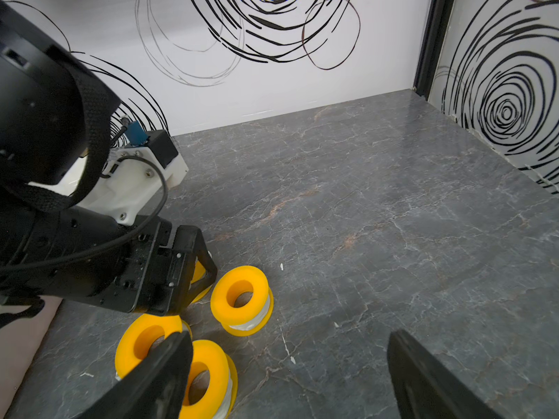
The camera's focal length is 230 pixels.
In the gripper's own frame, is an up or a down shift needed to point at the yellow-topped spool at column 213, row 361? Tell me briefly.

Shift down.

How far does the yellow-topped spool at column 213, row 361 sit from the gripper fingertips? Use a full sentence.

From the fingertips, the distance to the yellow-topped spool at column 213, row 361 comes to 13.0 centimeters.

